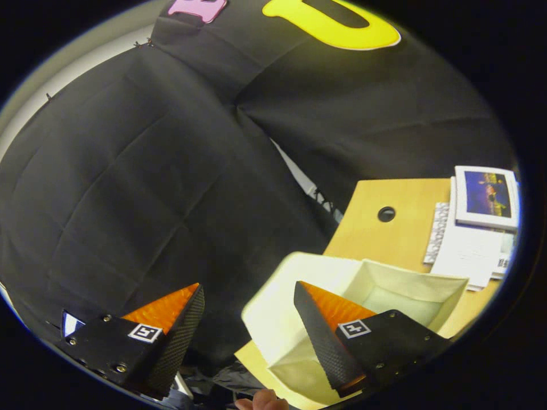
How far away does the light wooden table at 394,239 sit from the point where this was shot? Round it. approximately 41 cm
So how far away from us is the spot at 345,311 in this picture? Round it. approximately 9 cm
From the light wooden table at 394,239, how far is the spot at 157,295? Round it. approximately 89 cm
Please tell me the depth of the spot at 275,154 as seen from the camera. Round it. approximately 87 cm
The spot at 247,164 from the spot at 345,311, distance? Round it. approximately 78 cm
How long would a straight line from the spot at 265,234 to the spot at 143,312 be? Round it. approximately 76 cm
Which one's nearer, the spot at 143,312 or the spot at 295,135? the spot at 143,312
